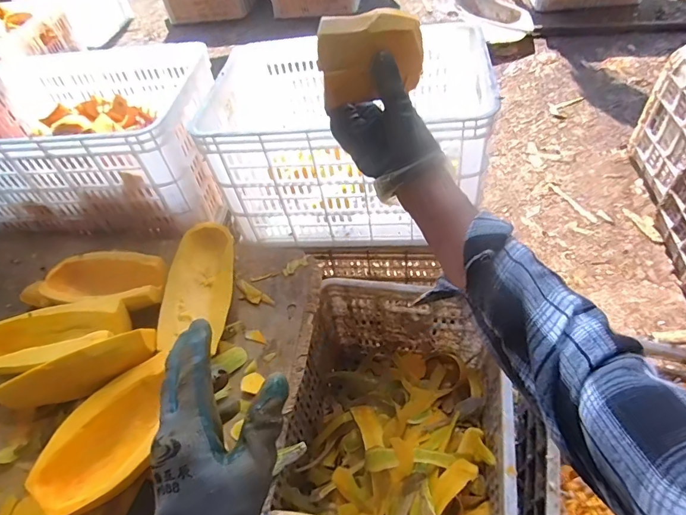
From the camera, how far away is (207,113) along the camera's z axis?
75.3 centimetres

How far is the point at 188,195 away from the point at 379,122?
516mm

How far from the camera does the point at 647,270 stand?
109.8 centimetres

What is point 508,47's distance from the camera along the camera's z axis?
202.9cm

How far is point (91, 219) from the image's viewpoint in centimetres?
87.3

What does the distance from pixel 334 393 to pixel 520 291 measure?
66.1cm

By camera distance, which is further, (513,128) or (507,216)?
(513,128)

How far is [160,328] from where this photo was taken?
647 mm

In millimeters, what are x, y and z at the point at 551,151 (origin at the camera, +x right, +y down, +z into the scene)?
(736, -373, 1466)

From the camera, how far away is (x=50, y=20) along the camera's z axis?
4.199 ft

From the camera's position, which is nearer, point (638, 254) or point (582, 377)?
point (582, 377)

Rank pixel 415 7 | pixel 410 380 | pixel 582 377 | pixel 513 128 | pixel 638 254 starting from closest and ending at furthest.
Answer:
pixel 582 377 < pixel 410 380 < pixel 638 254 < pixel 513 128 < pixel 415 7

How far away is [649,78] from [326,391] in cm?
193.5

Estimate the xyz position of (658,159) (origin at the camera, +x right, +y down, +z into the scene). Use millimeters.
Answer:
(949, -294, 1252)

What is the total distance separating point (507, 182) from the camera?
1386 millimetres

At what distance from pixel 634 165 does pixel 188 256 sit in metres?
1.42

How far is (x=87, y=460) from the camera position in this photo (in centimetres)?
53.5

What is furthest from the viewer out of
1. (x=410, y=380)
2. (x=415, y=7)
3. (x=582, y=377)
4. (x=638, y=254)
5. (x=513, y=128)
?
(x=415, y=7)

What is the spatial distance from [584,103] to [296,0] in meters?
1.70

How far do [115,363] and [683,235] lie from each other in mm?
1286

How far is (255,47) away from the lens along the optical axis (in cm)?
90.3

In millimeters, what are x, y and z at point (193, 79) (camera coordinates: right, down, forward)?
(-301, -357, 846)

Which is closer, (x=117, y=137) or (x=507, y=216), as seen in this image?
(x=117, y=137)
